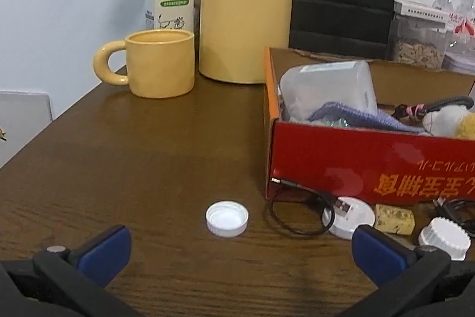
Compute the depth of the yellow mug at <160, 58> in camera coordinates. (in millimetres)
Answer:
Around 424 mm
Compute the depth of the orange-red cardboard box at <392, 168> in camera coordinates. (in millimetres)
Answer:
Around 250 mm
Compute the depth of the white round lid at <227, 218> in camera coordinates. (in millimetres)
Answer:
Around 240 mm
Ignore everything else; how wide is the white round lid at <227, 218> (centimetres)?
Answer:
Around 3.0 cm
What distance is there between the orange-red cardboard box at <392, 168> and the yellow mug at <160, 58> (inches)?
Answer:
Around 12.1 in
